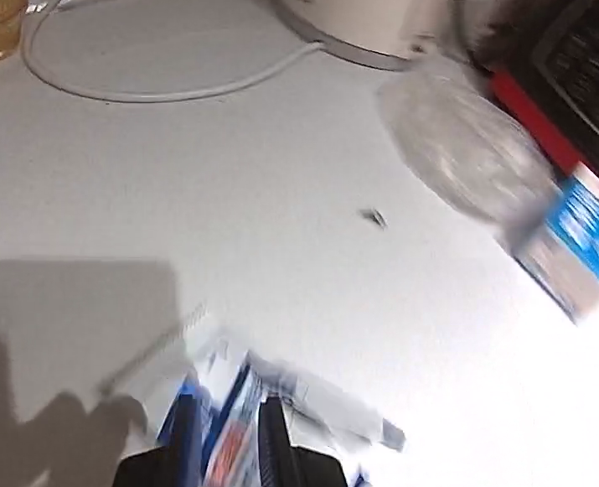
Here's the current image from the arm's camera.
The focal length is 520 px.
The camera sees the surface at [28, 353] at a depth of 8.0in.
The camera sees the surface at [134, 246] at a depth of 9.9in.
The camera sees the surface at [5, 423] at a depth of 7.1in.
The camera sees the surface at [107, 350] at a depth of 8.5in.
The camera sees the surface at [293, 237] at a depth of 11.1in.
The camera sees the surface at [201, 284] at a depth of 9.8in.
